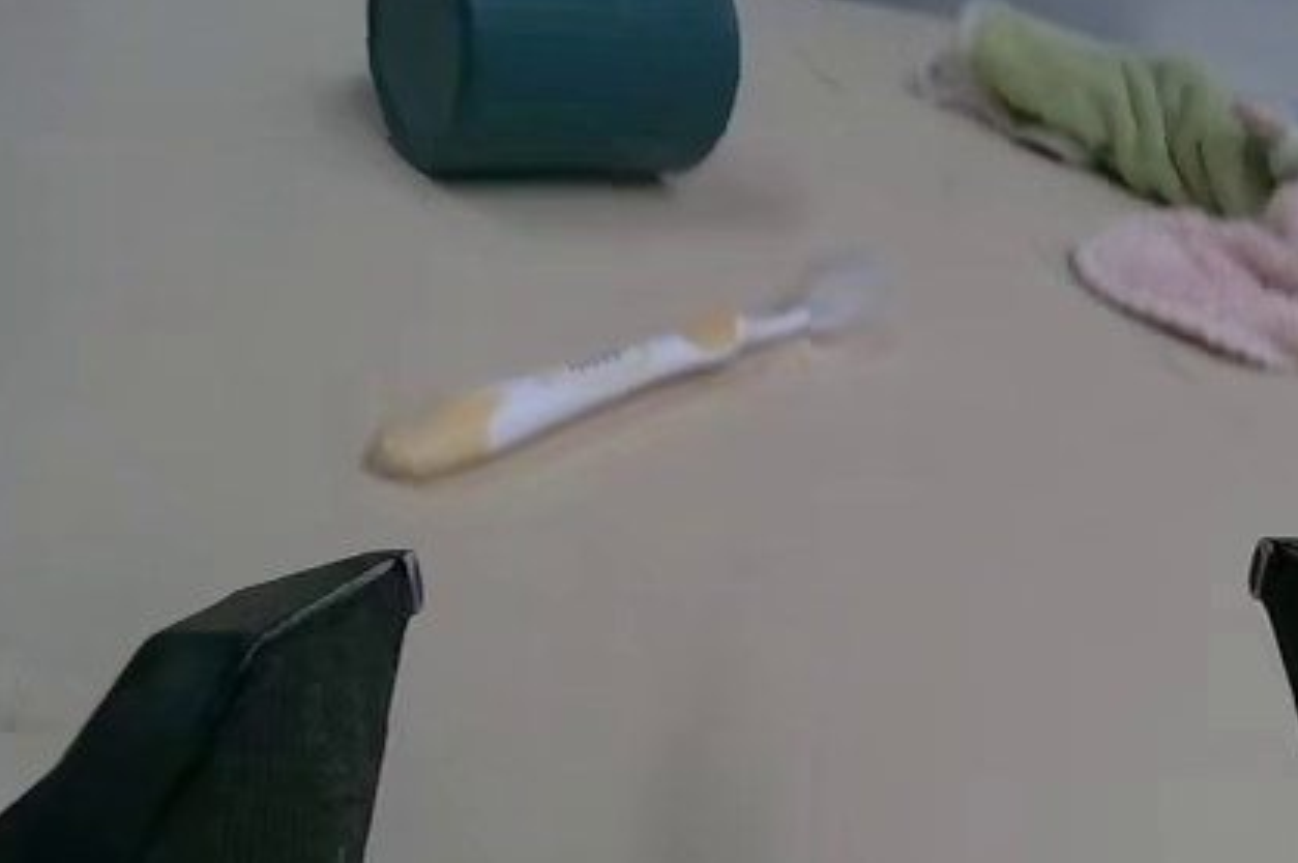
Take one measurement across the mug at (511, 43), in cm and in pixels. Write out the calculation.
Real span ≈ 11.8 cm
Opposite edges: (367, 42), (739, 47)
Span in pixels = sqrt((739 - 367)^2 + (47 - 42)^2) = 372 px
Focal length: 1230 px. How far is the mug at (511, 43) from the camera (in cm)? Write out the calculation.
Distance = focal length * real span / span in pixels = 1230 * 11.8 / 372 = 39.0 cm
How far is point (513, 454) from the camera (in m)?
0.278
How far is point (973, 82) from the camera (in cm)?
66.5
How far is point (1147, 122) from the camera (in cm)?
63.7
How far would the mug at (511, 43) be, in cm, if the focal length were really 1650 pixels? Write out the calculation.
Distance = focal length * real span / span in pixels = 1650 * 11.8 / 372 = 52.3 cm
